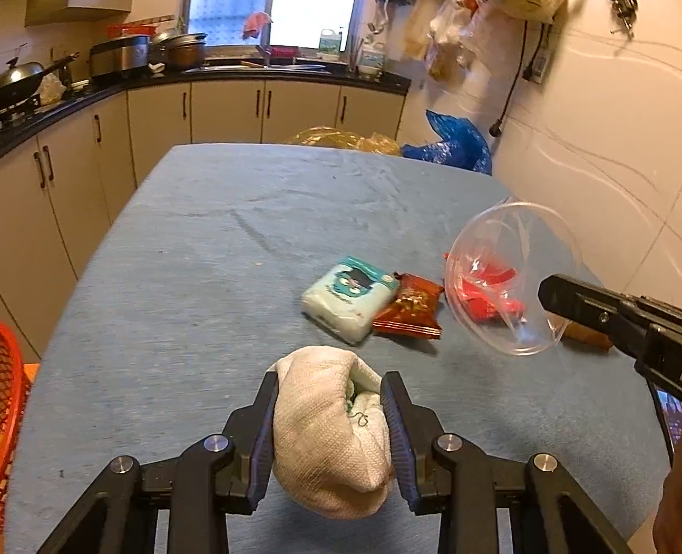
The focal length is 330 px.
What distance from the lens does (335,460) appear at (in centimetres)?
8.1

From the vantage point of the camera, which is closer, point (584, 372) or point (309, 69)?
point (584, 372)

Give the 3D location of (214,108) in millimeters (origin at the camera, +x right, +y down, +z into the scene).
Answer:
(-620, -849, 1366)

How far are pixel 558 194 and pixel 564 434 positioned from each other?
2.087 ft

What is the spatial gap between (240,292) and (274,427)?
0.620 ft

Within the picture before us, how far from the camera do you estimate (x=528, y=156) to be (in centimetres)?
71.8

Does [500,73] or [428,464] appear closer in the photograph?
[428,464]

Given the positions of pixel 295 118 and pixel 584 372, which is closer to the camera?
pixel 584 372

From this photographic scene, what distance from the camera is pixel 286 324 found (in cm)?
24.7

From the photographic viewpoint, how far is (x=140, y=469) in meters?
0.061

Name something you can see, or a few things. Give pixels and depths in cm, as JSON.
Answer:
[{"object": "brown snack packet", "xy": [410, 310], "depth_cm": 24.7}, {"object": "cup", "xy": [509, 273], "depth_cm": 16.0}, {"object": "pale green packet", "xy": [349, 297], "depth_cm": 25.4}, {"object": "balled white cloth", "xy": [330, 441], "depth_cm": 8.3}, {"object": "blue table", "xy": [208, 273], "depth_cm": 27.4}]

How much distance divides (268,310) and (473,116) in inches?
41.09

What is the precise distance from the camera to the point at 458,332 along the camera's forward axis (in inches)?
10.73

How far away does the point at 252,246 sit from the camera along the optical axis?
31.7cm

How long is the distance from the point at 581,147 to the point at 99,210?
172.9cm

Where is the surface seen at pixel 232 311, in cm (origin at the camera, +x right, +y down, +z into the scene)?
(-8.6, 2.7, 24.7)

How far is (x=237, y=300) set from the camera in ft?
0.842

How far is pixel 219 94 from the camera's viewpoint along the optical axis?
52.26 inches
